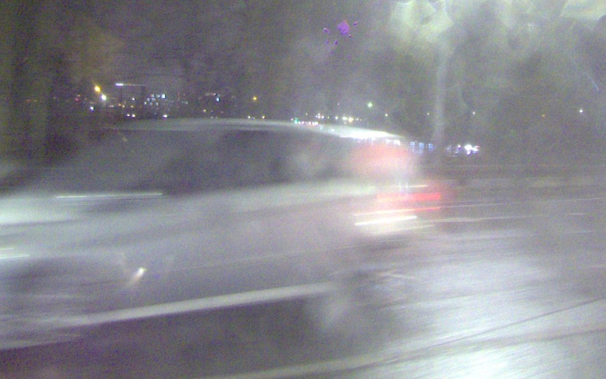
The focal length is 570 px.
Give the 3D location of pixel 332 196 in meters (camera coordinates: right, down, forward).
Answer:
(0.24, 0.05, 4.72)

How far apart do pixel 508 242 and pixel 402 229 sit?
13.2ft

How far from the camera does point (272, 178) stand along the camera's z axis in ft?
15.5

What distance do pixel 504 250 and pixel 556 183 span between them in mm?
9315

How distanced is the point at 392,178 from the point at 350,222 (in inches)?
23.8

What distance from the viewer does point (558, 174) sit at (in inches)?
658

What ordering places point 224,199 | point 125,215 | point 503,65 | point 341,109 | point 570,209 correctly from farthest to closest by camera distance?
point 341,109, point 503,65, point 570,209, point 224,199, point 125,215

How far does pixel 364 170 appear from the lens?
5.01m

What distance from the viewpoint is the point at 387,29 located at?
58.1 ft

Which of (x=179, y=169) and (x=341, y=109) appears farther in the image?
(x=341, y=109)

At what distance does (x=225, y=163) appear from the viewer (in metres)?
5.39

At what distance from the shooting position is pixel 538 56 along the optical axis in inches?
896

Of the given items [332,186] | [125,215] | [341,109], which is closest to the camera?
[125,215]

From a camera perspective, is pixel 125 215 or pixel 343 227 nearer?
pixel 125 215

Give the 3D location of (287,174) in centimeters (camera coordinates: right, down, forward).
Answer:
(-13, -12, 460)

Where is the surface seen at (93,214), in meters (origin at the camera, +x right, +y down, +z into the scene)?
(-1.47, 0.17, 3.95)

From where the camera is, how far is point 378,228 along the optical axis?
499 centimetres

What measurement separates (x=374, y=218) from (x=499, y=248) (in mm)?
3805

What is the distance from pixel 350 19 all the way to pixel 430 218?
54.1 feet

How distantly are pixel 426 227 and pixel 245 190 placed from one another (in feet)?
5.77

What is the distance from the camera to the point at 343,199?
15.7 feet

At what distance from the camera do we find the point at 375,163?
507 cm
